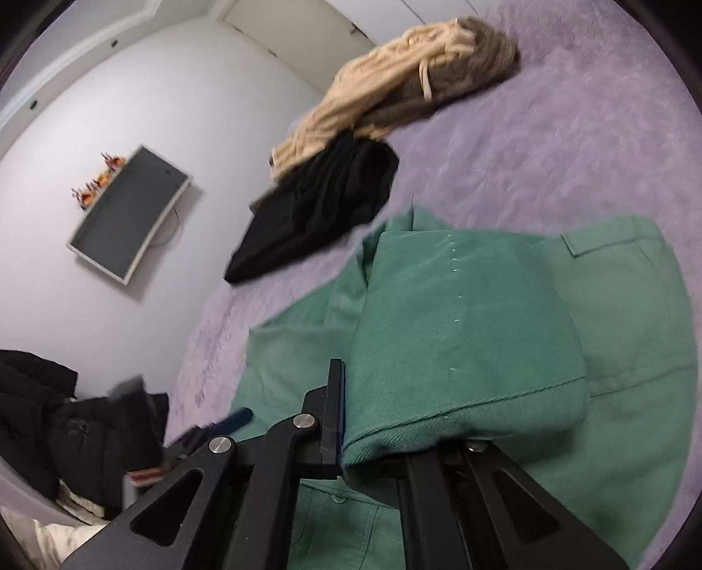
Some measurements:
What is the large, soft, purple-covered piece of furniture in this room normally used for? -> Sleeping or resting
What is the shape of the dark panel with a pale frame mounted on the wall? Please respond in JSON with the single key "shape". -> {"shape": "rectangular"}
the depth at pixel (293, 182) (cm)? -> 61.5 cm
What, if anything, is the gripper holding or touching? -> The gripper is holding part of a green garment.
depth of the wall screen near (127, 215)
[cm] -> 97.2 cm
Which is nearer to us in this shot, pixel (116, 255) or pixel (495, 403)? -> pixel (495, 403)
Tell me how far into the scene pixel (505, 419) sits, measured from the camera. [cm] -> 6.3 cm
